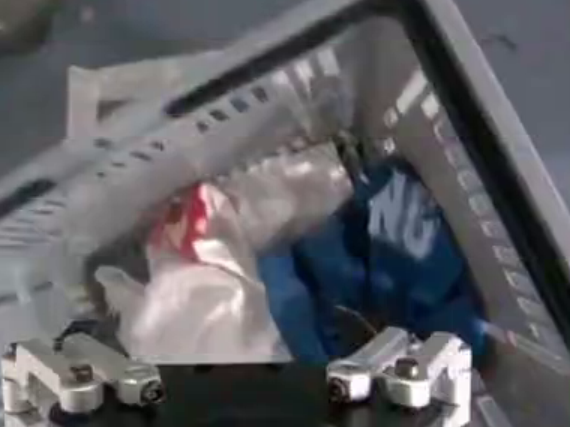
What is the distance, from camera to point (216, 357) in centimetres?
58.4

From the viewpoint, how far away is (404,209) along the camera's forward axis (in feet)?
1.780

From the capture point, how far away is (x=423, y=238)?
53.9 centimetres

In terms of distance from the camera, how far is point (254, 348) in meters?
0.576

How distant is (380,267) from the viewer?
0.550m
